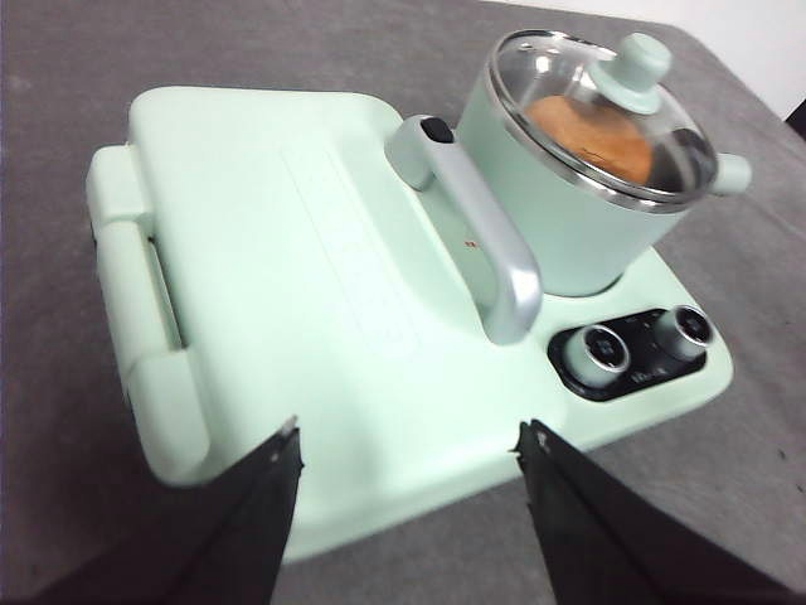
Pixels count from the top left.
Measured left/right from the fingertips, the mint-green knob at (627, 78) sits 12.1 centimeters to the right.
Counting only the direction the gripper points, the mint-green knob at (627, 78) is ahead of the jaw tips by 24.5 centimeters.
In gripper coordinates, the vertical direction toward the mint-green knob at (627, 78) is up.
